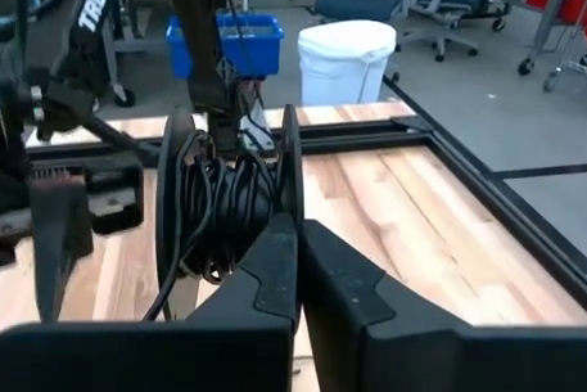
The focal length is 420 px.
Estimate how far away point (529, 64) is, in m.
3.007
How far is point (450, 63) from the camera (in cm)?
320.5
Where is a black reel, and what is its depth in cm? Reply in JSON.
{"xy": [221, 198], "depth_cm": 12.9}
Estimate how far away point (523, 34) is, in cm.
374.6
